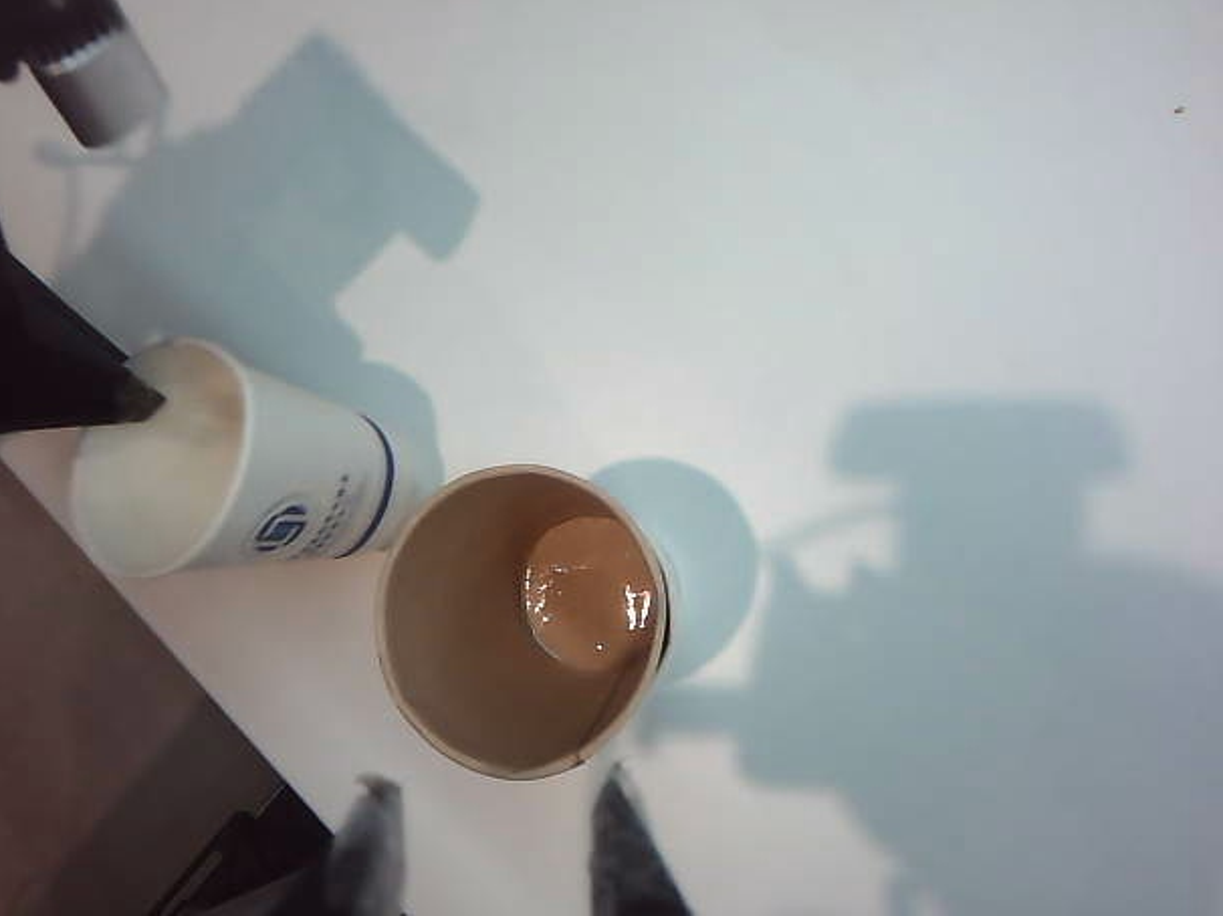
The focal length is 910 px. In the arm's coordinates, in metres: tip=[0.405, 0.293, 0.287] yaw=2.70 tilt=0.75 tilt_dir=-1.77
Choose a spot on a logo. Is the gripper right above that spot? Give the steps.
Logo: pixel (283, 527)
Spot straight below the gripper: (717, 651)
Error right in the image ≈ -0.123 m
Error up in the image ≈ 0.037 m
Image right, in the arm's axes = (cos(yaw), sin(yaw)) = (cos(2.70), sin(2.70)) = (-0.904, 0.427)
Image up, in the arm's axes = (-sin(yaw), cos(yaw)) = (-0.427, -0.904)
Move = error right · image right + error up · image up = -0.123 · (-0.904, 0.427) + 0.037 · (-0.427, -0.904) = (0.095, -0.086) m
Target = tip + move = (0.405, 0.293) + (0.095, -0.086) = (0.500, 0.207) m
Distance to move = √(0.095² + (-0.086)²) = 0.128 m
Lined up (within 0.02 m)? 0.128 ≥ 0.02, so no
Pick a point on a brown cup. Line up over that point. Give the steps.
Brown cup: pixel (511, 713)
Spot straight below the gripper: (717, 651)
Error right in the image ≈ -0.051 m
Error up in the image ≈ -0.014 m
Image right, in the arm's axes = (cos(yaw), sin(yaw)) = (cos(2.70), sin(2.70)) = (-0.904, 0.427)
Image up, in the arm's axes = (-sin(yaw), cos(yaw)) = (-0.427, -0.904)
Move = error right · image right + error up · image up = -0.051 · (-0.904, 0.427) + (-0.014) · (-0.427, -0.904) = (0.052, -0.009) m
Target = tip + move = (0.405, 0.293) + (0.052, -0.009) = (0.457, 0.284) m
Distance to move = √(0.052² + (-0.009)²) = 0.053 m
Lined up to begin with (within 0.02 m)? 0.053 ≥ 0.02, so no
